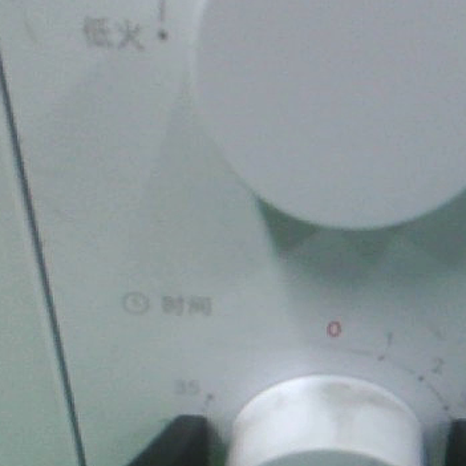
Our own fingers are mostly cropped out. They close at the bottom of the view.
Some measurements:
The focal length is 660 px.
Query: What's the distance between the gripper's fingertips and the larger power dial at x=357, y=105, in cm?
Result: 7.0 cm
